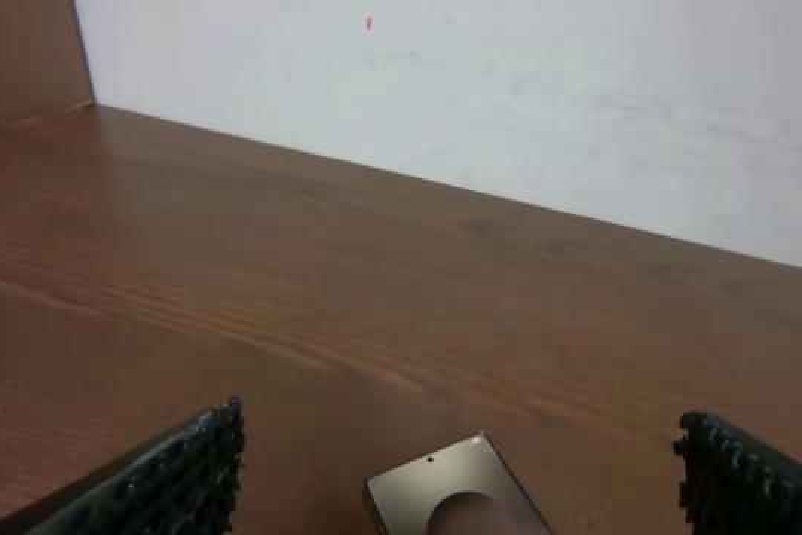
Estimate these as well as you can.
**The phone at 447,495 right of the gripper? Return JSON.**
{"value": false}

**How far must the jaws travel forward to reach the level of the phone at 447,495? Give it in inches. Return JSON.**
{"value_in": 4.0}

